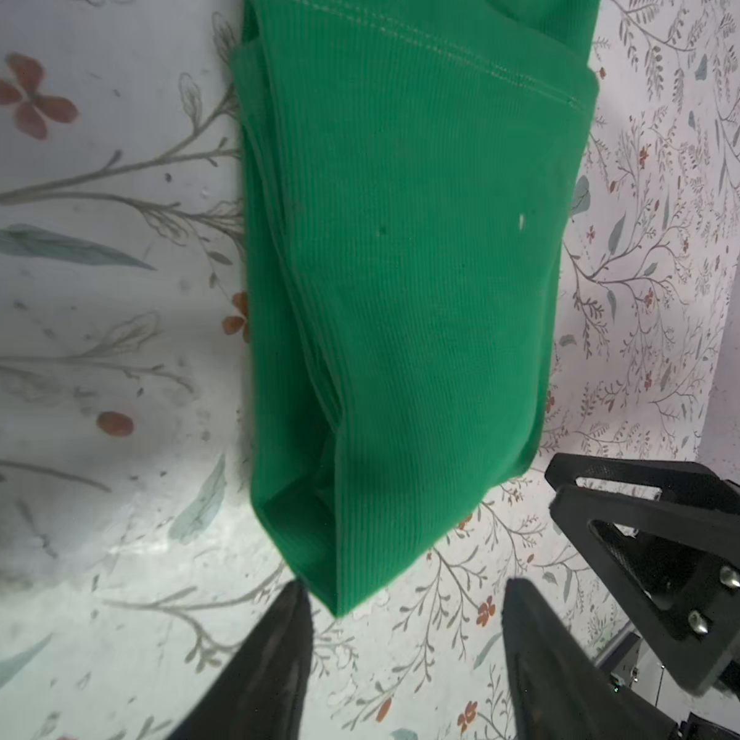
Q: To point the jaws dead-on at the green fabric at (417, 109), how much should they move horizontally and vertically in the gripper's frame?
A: Right 0.2cm / up 9.6cm.
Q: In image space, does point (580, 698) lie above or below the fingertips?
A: Below.
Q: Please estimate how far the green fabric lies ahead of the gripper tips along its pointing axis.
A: 7.9cm.
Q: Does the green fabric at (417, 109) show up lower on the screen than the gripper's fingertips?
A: No.
